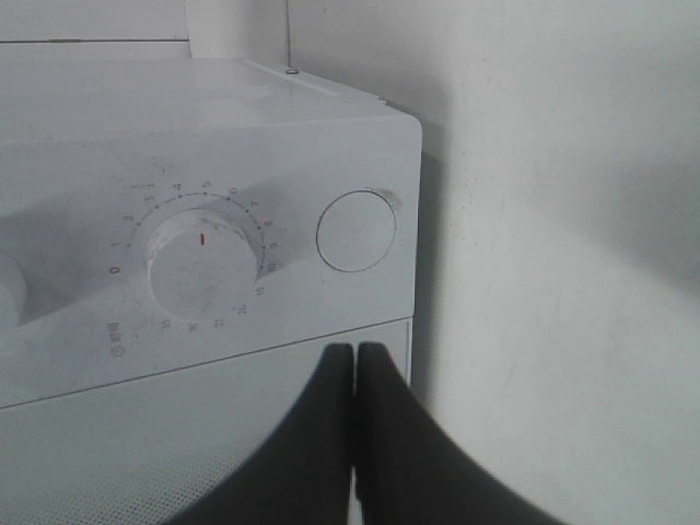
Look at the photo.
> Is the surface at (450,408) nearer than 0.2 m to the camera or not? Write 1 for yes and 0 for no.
0
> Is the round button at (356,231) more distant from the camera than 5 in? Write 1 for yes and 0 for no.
1
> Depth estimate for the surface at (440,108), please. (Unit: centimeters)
approx. 23.9 cm
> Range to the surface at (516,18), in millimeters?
approx. 185 mm
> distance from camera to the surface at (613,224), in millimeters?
approx. 157 mm
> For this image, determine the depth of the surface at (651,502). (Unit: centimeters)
approx. 15.7 cm
